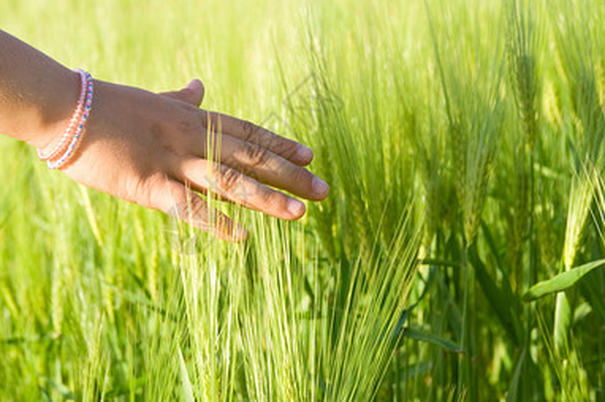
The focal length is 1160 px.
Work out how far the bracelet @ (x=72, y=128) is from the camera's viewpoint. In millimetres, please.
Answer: 633 mm
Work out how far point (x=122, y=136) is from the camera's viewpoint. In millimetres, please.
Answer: 635 mm
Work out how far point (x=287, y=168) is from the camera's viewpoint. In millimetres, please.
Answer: 632 mm
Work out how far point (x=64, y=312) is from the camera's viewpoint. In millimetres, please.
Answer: 759 mm
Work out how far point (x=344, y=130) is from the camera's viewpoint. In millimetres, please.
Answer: 676 mm
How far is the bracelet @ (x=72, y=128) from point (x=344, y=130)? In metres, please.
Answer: 0.16 m
